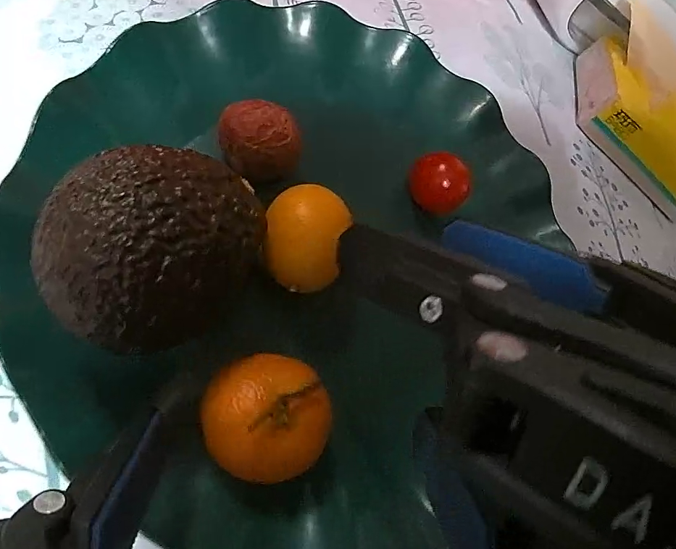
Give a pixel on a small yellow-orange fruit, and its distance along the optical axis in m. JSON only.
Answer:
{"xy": [306, 235], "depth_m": 0.139}

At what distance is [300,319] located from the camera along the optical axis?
16.1 centimetres

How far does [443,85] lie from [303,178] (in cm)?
9.4

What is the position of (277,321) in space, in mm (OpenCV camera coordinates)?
(-22, 17, 157)

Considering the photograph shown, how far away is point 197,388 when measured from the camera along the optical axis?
0.140 meters

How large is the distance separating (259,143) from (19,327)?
0.329ft

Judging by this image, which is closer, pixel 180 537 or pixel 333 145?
pixel 180 537

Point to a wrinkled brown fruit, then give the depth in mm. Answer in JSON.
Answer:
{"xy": [261, 139], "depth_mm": 148}

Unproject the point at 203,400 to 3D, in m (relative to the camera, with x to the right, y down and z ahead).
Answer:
(-0.038, 0.036, 0.119)

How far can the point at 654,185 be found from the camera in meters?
0.289

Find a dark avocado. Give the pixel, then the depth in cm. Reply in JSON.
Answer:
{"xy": [147, 257], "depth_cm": 9.5}

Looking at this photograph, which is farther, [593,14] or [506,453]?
[593,14]

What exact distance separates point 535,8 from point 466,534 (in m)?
0.437

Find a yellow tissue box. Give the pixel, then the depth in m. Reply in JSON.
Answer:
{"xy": [643, 123], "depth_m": 0.252}

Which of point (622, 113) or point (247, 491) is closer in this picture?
point (247, 491)

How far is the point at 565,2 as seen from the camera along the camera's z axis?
0.953 feet

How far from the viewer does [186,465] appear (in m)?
0.126

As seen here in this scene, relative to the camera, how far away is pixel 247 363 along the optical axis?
123mm

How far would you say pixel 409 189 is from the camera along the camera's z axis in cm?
18.9

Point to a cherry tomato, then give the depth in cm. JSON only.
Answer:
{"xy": [440, 182], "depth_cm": 18.1}

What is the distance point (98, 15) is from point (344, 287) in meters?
0.188

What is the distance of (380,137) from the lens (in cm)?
19.9

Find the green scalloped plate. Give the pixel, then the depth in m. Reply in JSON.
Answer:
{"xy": [361, 51], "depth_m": 0.199}
